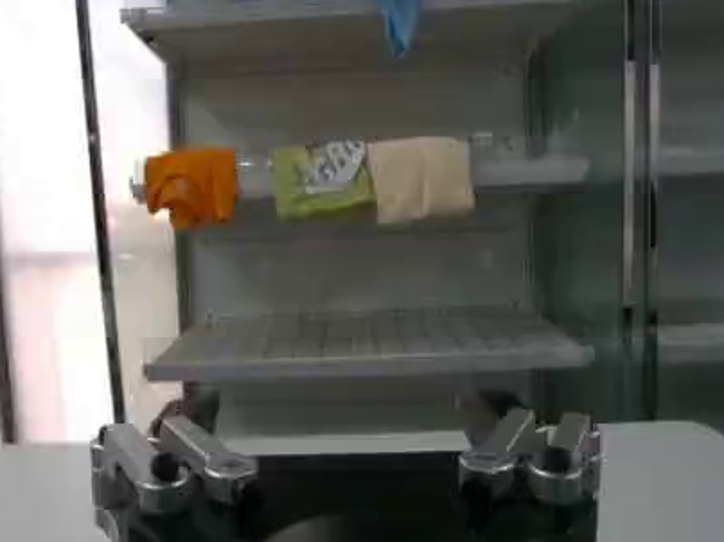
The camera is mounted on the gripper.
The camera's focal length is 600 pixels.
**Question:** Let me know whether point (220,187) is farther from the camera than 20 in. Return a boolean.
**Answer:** True

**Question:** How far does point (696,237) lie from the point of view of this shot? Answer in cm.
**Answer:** 150.9 cm.

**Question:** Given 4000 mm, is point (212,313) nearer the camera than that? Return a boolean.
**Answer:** True

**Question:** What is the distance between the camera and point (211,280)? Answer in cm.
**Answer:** 154.9 cm.

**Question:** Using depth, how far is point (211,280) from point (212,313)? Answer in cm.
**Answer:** 8.6 cm.

